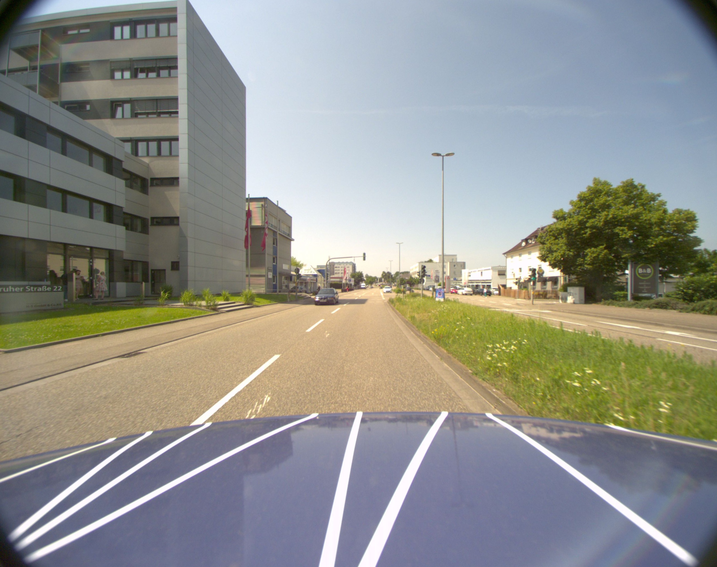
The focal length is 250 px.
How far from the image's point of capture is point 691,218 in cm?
1634

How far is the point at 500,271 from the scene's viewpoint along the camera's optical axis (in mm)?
65509

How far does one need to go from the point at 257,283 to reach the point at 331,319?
26509mm

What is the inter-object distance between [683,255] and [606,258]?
13.2 ft

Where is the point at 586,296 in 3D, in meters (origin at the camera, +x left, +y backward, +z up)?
(-21.40, -23.80, -0.99)

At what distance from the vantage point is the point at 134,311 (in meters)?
12.0

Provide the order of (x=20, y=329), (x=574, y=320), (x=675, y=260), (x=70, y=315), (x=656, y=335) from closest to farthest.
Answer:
1. (x=20, y=329)
2. (x=656, y=335)
3. (x=70, y=315)
4. (x=574, y=320)
5. (x=675, y=260)

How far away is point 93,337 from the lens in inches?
301

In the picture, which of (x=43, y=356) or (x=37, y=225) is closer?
(x=43, y=356)

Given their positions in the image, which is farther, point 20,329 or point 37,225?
point 37,225

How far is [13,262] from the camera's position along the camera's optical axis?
12.7 metres

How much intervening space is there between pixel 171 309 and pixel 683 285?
96.8ft

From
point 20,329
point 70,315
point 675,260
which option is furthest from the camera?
point 675,260

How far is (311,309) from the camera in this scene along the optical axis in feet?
58.8

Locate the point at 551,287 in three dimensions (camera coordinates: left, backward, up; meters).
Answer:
(-32.46, -42.52, -0.26)

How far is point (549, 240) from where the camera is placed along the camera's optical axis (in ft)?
76.3

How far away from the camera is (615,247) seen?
20004 millimetres

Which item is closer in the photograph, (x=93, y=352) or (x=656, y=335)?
(x=93, y=352)

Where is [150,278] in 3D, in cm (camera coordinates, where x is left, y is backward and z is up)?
(1746, -2099, 63)

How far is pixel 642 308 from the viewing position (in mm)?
17210

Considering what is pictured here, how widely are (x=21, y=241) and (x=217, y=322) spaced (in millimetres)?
11696

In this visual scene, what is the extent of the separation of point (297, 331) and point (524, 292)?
44038 mm

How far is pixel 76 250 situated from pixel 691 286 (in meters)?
39.5
